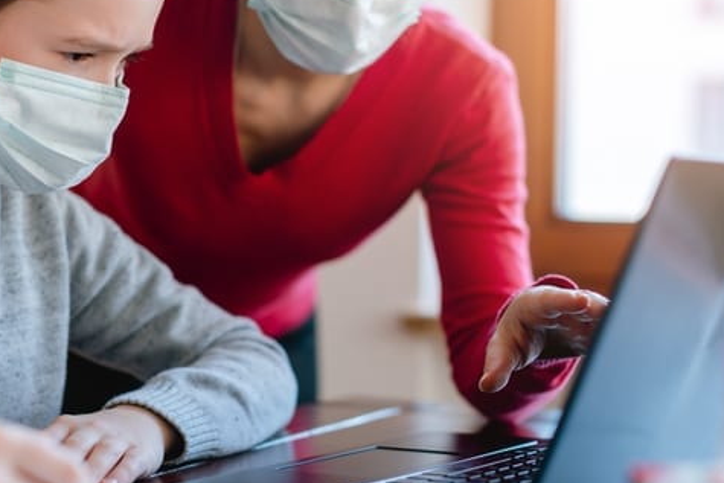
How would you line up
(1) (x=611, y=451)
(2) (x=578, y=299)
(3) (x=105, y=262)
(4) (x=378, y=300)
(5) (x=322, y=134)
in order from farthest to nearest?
(4) (x=378, y=300), (5) (x=322, y=134), (3) (x=105, y=262), (2) (x=578, y=299), (1) (x=611, y=451)

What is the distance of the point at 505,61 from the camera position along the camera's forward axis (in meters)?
1.46

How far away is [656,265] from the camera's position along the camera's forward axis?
643mm

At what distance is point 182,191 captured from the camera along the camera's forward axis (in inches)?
55.7

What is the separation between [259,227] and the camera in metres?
1.43

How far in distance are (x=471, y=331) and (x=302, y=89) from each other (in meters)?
0.34

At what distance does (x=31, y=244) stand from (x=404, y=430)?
359mm

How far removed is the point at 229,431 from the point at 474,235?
1.40 feet

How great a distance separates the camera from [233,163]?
4.59 ft

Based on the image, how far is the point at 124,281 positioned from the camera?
1.18 meters

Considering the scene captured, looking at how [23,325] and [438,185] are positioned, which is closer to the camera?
[23,325]

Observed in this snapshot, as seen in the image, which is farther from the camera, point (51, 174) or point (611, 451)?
point (51, 174)

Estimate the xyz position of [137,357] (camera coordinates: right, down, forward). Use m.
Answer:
(-0.20, 0.11, 1.18)

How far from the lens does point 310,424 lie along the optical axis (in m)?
1.20

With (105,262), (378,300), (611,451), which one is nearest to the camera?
(611,451)

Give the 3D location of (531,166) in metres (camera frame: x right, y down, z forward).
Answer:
(0.29, -0.13, 2.26)

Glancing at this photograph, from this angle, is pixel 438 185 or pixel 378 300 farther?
pixel 378 300

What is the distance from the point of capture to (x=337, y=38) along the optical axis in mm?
1294

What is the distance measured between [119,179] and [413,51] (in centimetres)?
35

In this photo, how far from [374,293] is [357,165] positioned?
0.79 meters

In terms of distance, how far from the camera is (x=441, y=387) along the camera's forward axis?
2.24 meters

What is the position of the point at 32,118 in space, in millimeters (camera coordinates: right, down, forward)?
(-251, -94, 986)

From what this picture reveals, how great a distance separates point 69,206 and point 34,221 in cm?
5
